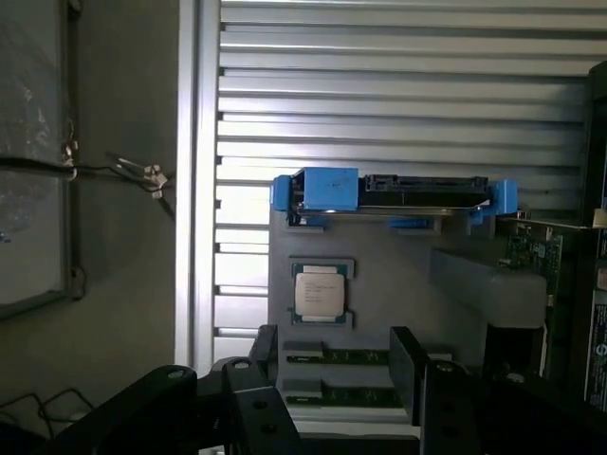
The hard drive near (378, 194) lies at a distance from the grey holder near (398, 285) of about 0.171 m.
The actual distance between the raised grey block near (485, 285) and the cpu near (320, 293) is close to 0.146 m.
The cpu is roughly 0.042 m across.
Between the raised grey block and the cpu, the greater distance from the camera belongs to the cpu.
